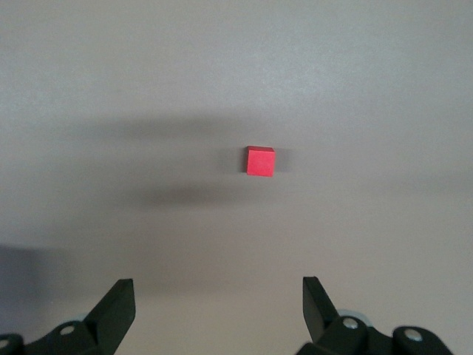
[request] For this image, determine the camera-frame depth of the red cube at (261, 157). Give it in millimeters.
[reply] 387 millimeters
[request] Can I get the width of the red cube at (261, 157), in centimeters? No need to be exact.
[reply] 4 centimeters
